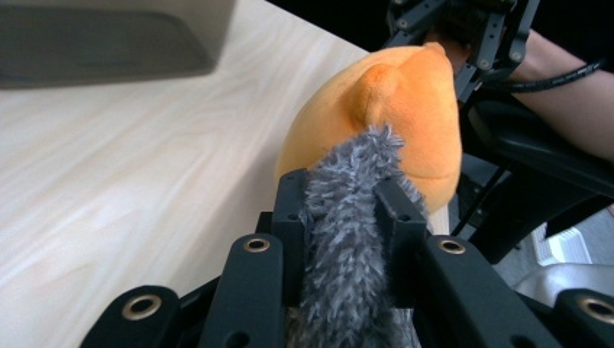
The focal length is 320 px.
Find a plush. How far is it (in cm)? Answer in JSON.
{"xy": [393, 90], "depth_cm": 14.5}
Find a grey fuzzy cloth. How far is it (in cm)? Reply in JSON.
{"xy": [346, 316], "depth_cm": 7.3}
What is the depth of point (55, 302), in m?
0.158
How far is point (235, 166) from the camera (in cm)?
25.6
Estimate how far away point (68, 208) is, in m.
0.190
